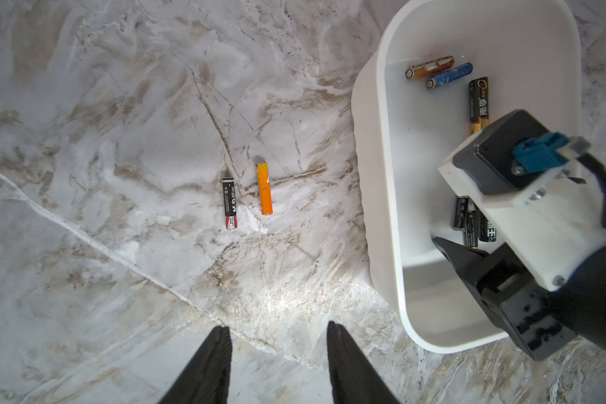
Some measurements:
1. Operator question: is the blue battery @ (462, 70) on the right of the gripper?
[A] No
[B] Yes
[B]
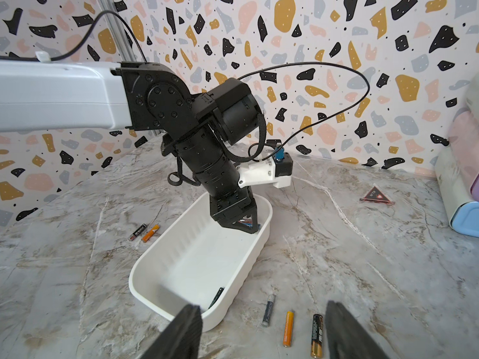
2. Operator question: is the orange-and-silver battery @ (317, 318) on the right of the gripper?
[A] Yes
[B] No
[A]
